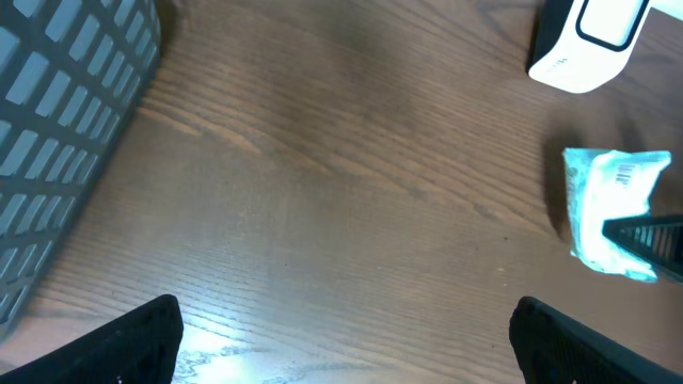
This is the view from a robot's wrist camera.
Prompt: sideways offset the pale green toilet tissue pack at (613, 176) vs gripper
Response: 27 cm to the right.

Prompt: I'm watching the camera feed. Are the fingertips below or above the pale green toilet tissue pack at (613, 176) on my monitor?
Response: The fingertips appear below the pale green toilet tissue pack at (613, 176) in the camera image.

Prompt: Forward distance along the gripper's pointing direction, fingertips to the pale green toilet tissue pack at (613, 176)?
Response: About 25 cm along the axis.

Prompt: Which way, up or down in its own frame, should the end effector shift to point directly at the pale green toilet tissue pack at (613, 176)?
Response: Go down.

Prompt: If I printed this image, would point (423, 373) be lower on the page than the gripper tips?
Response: Yes.

